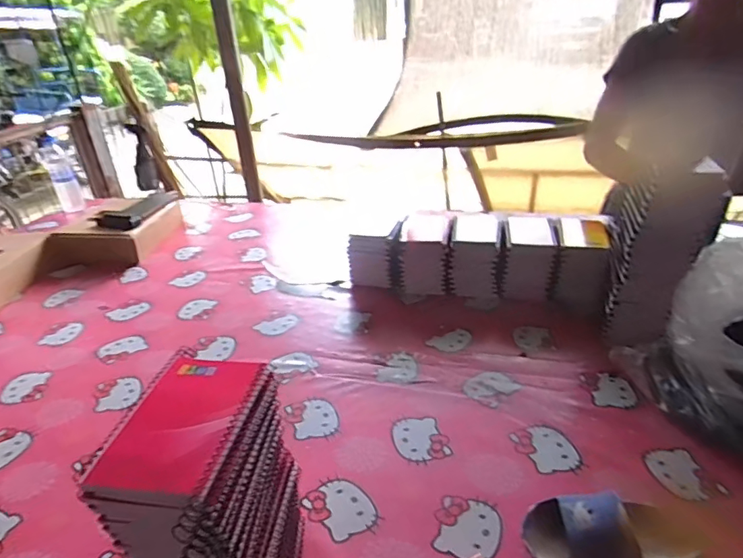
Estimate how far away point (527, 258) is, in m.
0.91
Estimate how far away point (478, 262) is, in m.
0.92
